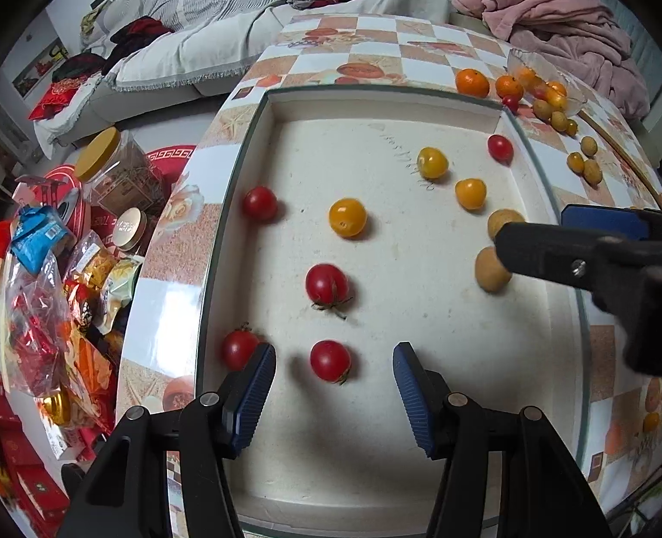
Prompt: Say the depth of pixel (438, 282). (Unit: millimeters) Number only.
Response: 145

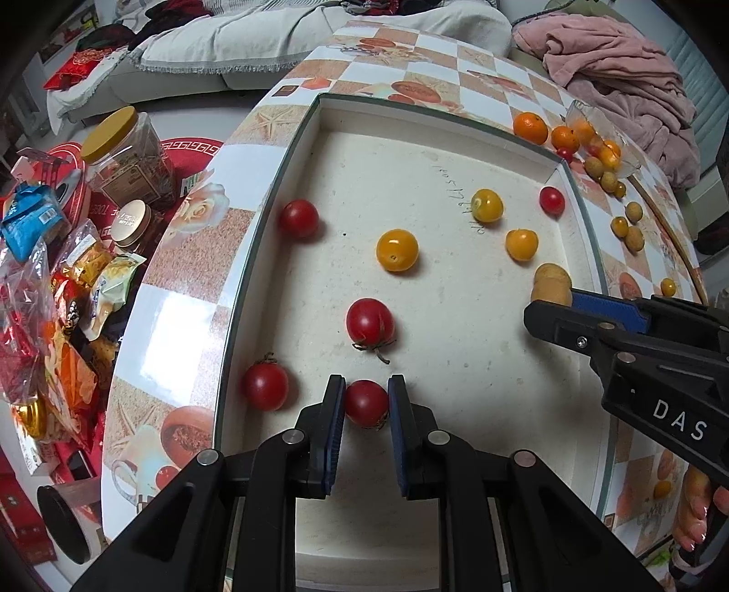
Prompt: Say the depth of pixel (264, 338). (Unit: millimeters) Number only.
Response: 135

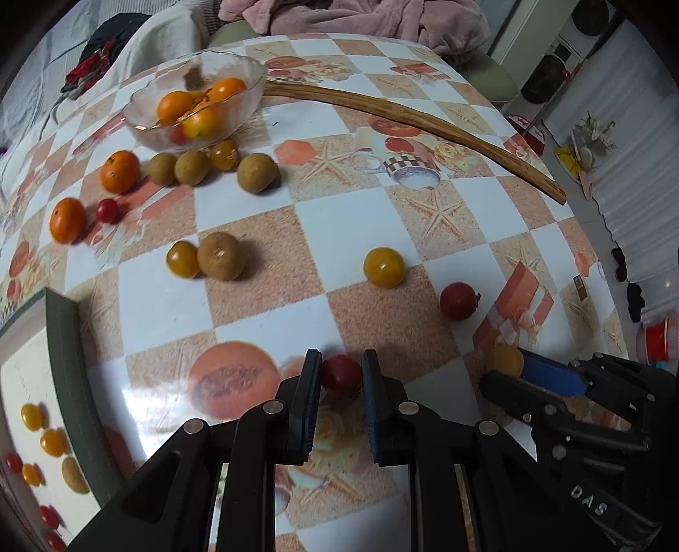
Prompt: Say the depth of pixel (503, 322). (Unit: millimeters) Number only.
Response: 160

